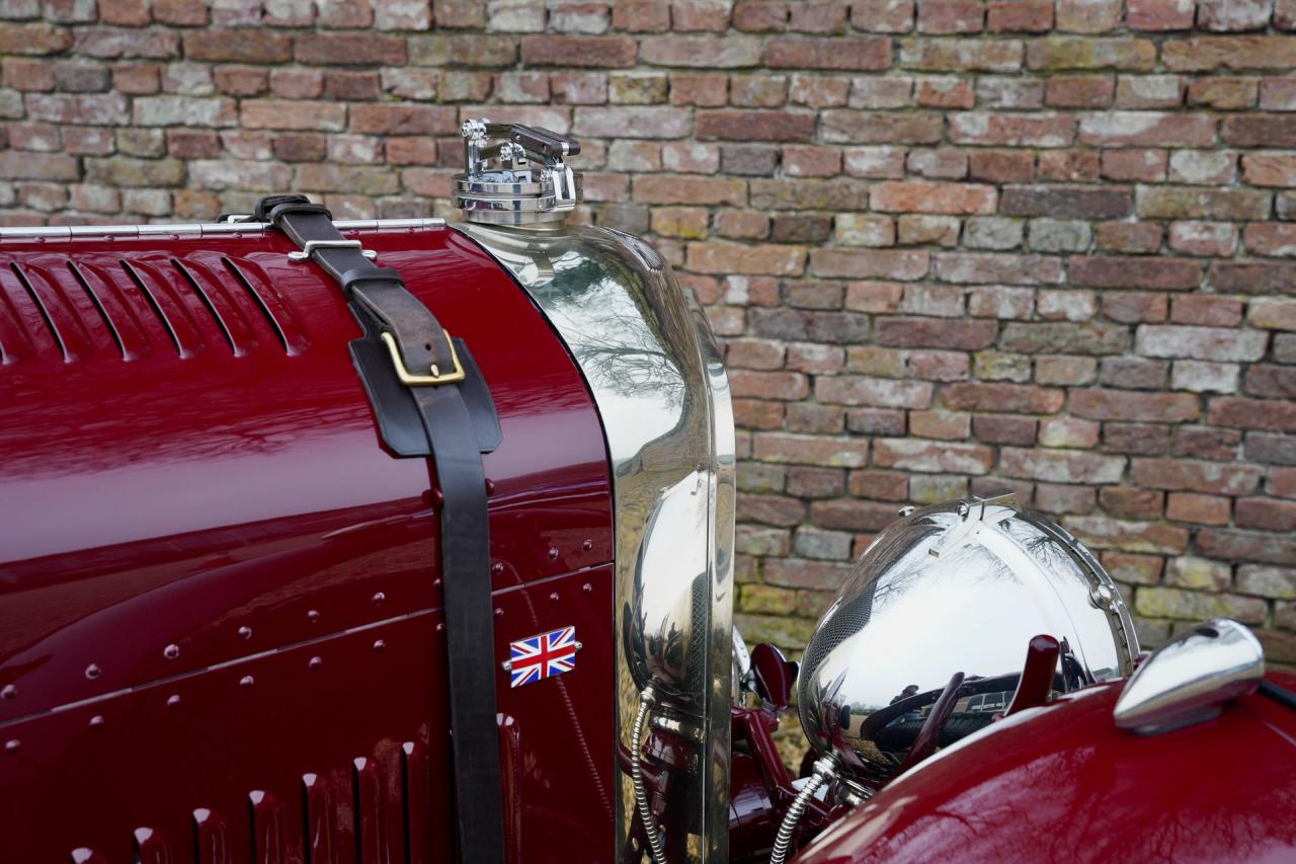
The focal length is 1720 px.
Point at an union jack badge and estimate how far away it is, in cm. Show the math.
Location: (542, 656)
Edges: (505, 671), (575, 641)
Size in pixels = sqrt((575 - 505)^2 + (671 - 641)^2) = 76 px
Real size: about 5.9 cm
Depth = focal length * real size / size in pixels = 1720 * 5.9 / 76 = 133.5 cm
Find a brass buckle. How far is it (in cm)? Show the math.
Location: (435, 371)
Edges: (392, 359), (463, 375)
Size in pixels = sqrt((463 - 392)^2 + (375 - 359)^2) = 73 px
Real size: about 5.4 cm
Depth = focal length * real size / size in pixels = 1720 * 5.4 / 73 = 127.2 cm
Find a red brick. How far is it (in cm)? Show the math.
Location: (1065, 202)
Edges: (1000, 200), (1132, 203)
Size in pixels = sqrt((1132 - 1000)^2 + (203 - 200)^2) = 132 px
Real size: about 18.9 cm
Depth = focal length * real size / size in pixels = 1720 * 18.9 / 132 = 246.3 cm
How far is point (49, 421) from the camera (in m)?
1.17
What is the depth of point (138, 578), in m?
1.15
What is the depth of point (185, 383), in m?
1.24
